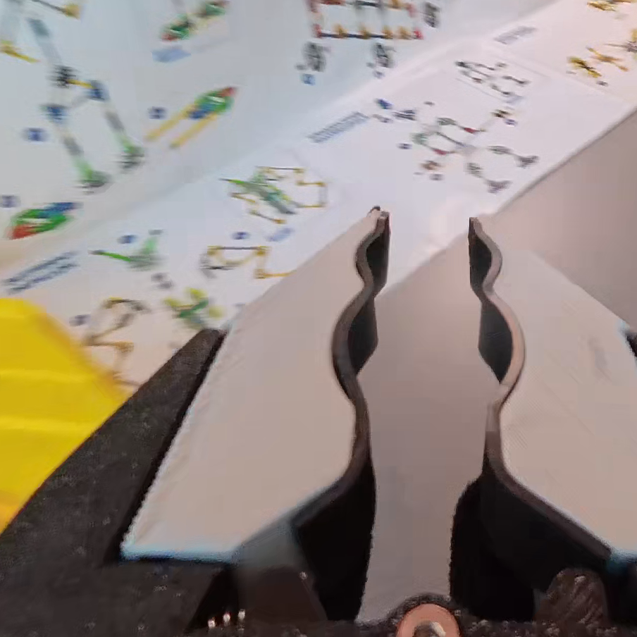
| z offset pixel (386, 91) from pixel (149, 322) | 4.0 inches. |
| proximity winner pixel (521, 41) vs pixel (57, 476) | Pixel (57, 476). |
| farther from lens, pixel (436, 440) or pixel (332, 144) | Pixel (332, 144). |
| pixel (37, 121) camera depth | 11.9 inches. |
